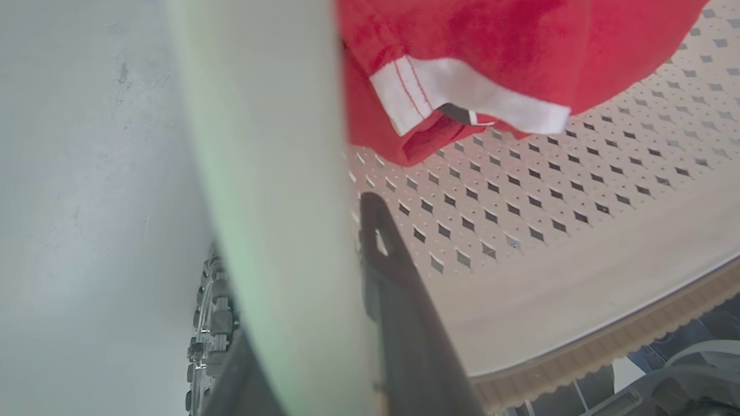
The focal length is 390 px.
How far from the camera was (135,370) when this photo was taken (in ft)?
1.721

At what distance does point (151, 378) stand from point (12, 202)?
29.2 cm

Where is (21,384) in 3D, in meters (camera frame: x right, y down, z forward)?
(-0.455, 0.233, 0.487)

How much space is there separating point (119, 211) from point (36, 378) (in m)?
0.270

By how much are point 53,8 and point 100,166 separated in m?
0.162

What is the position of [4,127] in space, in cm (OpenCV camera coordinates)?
(-37.5, -8.1, 36.8)

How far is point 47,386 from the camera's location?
0.498 meters

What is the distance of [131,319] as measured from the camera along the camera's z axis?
49.6 cm

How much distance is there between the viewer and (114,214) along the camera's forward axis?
43.5 cm

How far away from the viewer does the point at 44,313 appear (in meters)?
0.458

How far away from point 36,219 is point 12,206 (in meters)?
0.027

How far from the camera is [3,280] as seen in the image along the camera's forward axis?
1.400 ft

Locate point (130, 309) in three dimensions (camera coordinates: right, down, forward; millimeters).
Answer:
(-306, 130, 490)

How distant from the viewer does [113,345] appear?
502mm

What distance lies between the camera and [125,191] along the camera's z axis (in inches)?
16.87

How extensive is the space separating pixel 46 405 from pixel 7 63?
0.449m

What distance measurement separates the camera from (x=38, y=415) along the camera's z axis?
1.680ft

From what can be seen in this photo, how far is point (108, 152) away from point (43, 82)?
0.090 m
